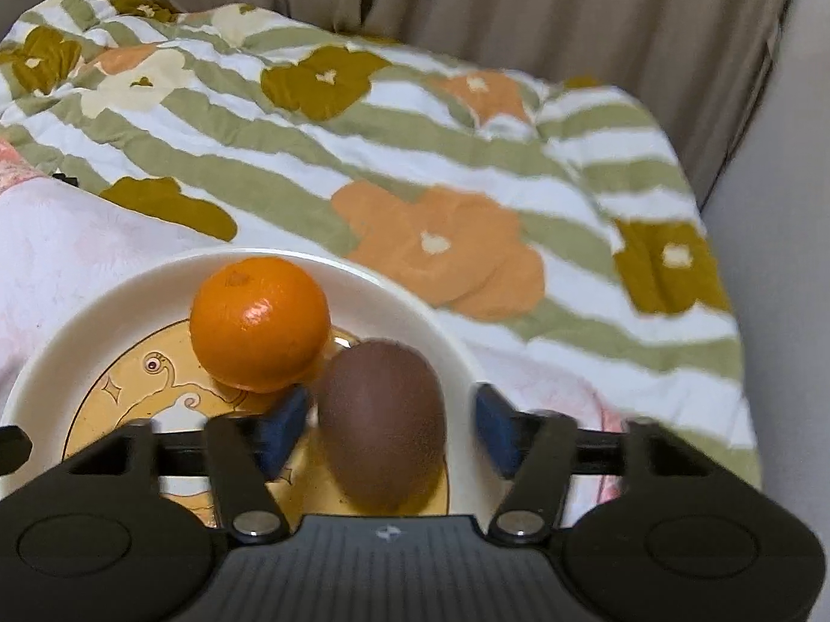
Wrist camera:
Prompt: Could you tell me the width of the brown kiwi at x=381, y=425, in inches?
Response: 1.6 inches.

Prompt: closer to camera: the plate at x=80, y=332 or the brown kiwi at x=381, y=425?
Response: The brown kiwi.

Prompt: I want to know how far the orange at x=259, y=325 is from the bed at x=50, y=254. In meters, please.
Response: 0.181 meters.

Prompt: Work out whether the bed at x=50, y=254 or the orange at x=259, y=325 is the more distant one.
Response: The bed.

